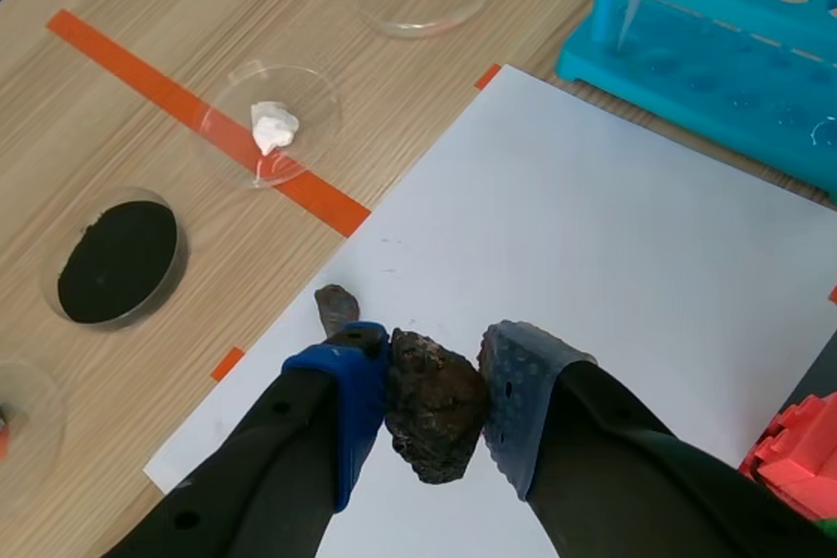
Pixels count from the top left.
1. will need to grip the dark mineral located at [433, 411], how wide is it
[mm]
approx. 25 millimeters
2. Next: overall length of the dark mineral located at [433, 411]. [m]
approx. 0.035 meters
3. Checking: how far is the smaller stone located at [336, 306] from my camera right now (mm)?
approx. 280 millimeters
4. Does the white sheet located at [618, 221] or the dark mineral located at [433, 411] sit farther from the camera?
the white sheet
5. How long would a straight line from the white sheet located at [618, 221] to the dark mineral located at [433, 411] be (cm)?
approx. 19.4 centimeters
